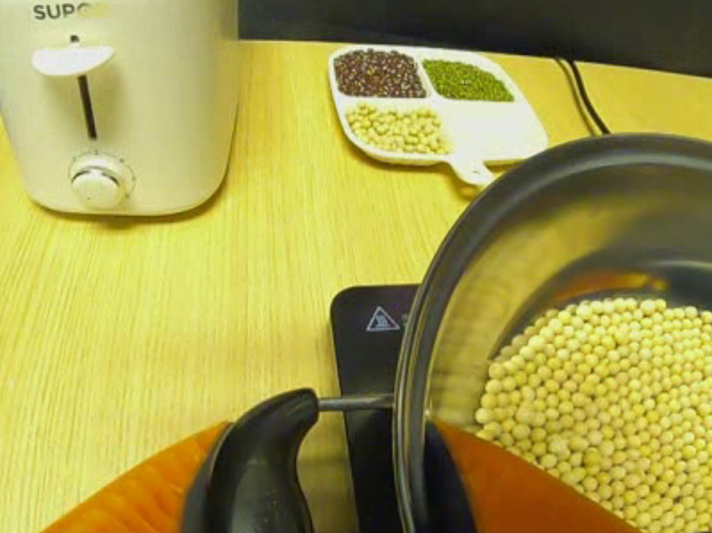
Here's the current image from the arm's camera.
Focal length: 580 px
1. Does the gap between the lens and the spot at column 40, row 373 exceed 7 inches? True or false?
True.
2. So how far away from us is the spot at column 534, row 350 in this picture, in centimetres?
I'd estimate 22 centimetres.
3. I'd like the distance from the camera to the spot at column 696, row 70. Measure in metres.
Roughly 0.53 metres from the viewpoint.
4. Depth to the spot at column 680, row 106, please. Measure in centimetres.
Roughly 48 centimetres.
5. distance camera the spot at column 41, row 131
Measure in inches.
Looks like 10 inches.
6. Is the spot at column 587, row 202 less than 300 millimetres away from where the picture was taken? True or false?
True.
